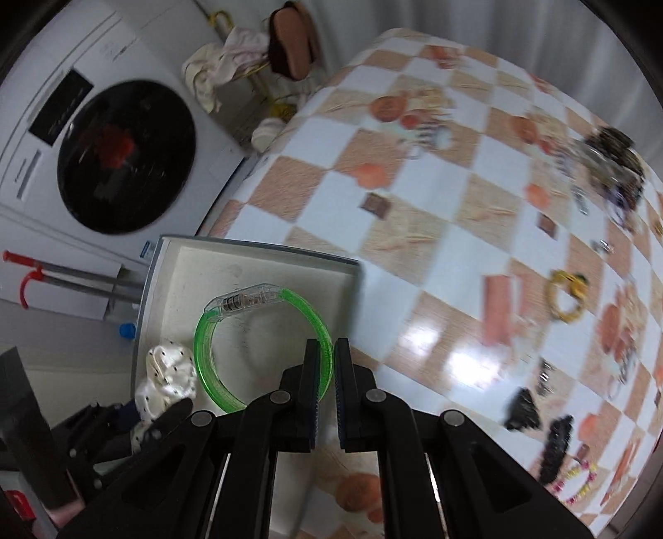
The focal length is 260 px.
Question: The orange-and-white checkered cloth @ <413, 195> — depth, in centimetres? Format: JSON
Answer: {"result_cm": 21.1}

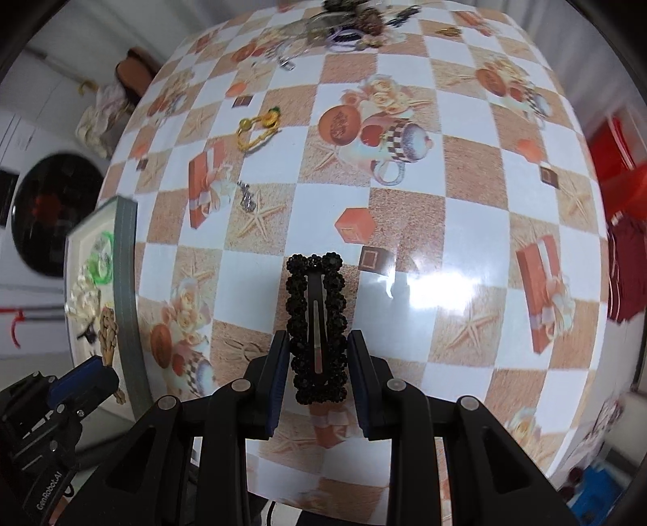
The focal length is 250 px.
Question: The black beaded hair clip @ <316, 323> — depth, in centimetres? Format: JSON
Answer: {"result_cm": 11.7}

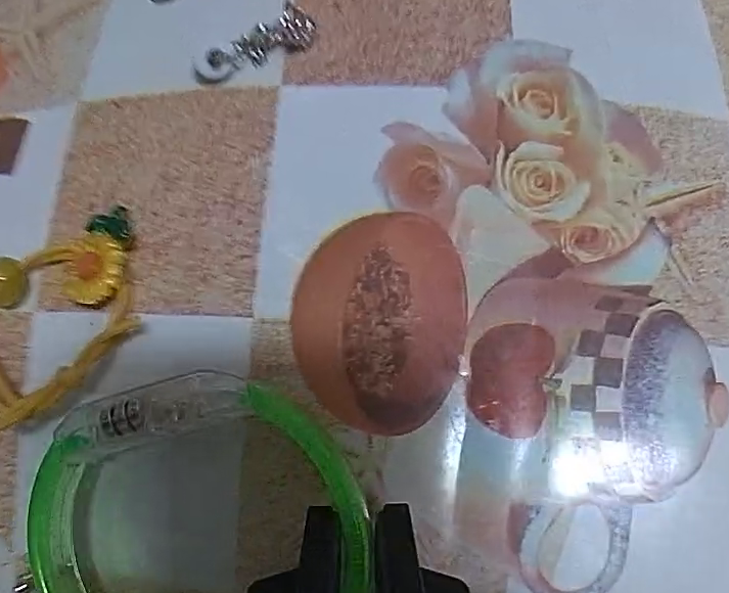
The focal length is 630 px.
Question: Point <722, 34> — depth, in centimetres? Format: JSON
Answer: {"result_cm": 16.3}

